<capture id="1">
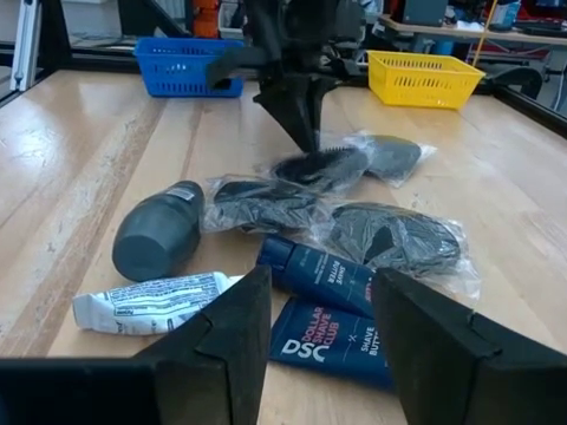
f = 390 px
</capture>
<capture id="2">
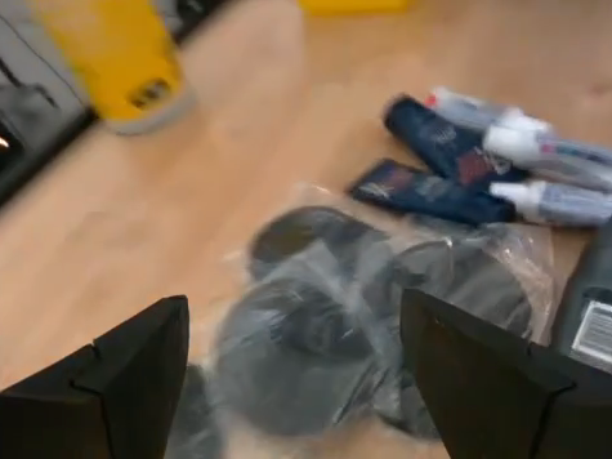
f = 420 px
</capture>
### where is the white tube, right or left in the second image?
right

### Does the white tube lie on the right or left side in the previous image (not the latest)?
left

